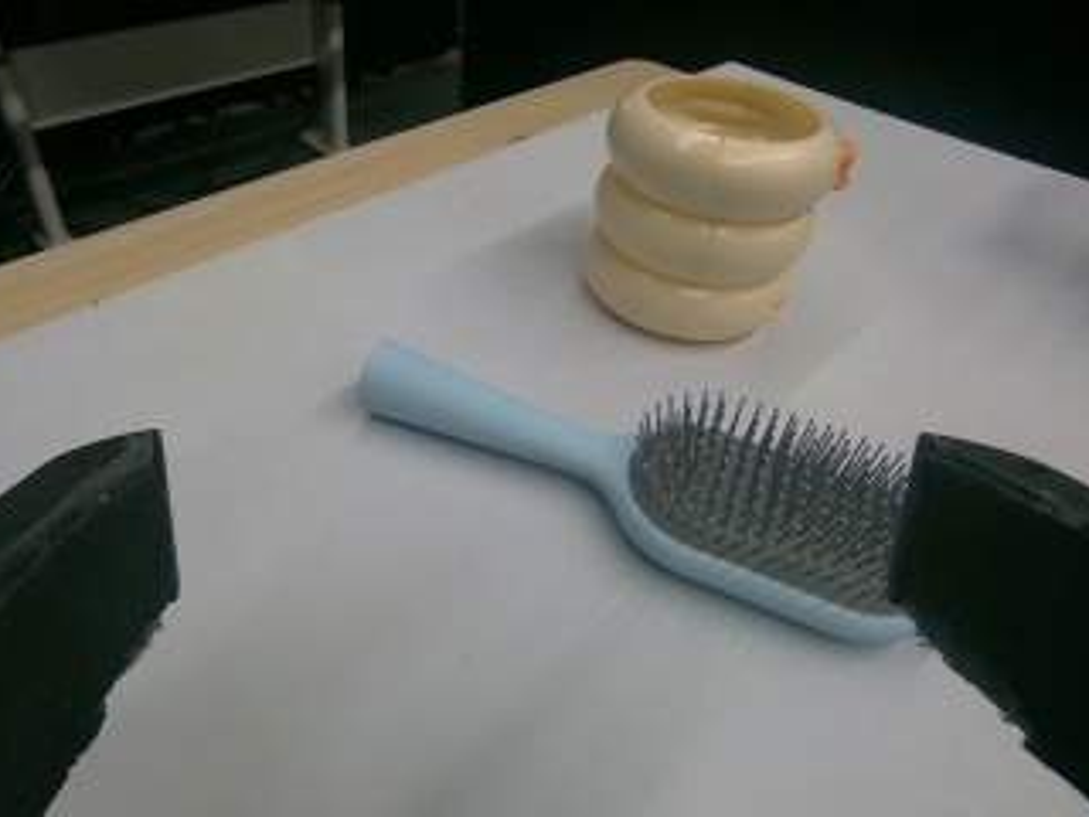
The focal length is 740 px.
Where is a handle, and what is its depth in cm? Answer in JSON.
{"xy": [420, 393], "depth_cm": 29.3}
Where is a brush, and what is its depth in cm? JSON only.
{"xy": [753, 498], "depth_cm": 25.2}
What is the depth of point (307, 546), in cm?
26.0
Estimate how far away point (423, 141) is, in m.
0.56
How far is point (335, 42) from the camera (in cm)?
180.7
